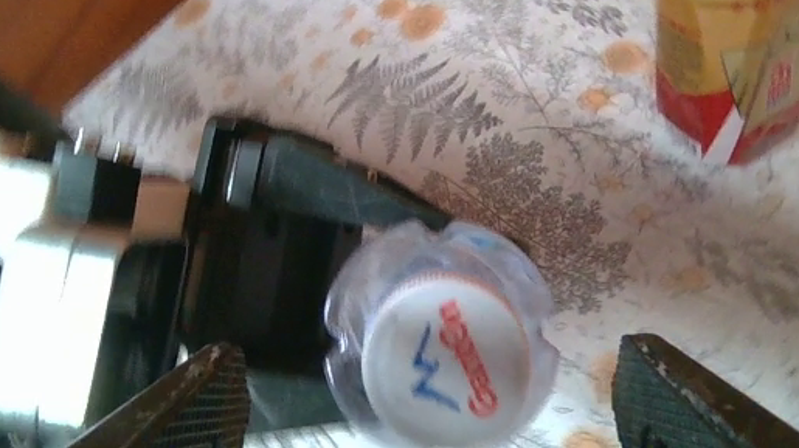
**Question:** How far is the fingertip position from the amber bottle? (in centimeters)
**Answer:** Looks like 22.8 centimetres.

